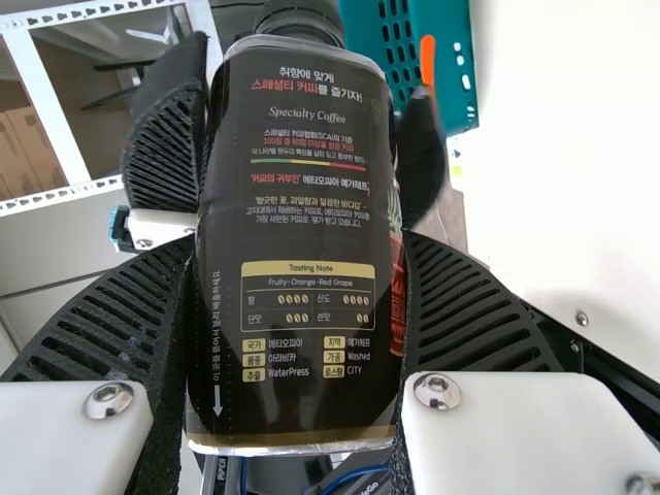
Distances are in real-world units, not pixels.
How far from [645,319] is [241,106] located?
35.6 cm

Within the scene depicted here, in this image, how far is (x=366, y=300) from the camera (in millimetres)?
94

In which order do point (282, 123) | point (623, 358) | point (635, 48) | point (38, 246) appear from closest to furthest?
point (282, 123) → point (635, 48) → point (623, 358) → point (38, 246)

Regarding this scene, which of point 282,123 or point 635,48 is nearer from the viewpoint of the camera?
point 282,123

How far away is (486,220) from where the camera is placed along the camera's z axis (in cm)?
50.8

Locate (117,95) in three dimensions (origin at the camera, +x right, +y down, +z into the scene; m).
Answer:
(-0.644, -0.457, 1.208)

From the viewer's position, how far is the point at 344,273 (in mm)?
94

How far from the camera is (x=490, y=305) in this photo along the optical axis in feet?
0.291

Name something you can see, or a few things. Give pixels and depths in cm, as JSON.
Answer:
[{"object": "dark coffee bottle", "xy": [300, 227], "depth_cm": 9.4}]

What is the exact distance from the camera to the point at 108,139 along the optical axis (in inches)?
44.09

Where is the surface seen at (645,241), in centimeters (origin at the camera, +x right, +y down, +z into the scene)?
(23.3, -0.4, 29.7)

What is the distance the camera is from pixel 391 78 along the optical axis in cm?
66.5

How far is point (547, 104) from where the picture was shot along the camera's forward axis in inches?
13.97

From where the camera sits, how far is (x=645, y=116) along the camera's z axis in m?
0.271

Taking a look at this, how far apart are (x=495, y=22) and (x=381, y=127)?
0.366m

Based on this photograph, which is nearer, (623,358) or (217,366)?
(217,366)

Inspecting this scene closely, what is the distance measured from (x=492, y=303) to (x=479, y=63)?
42.1cm

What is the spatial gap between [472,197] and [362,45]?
0.302m
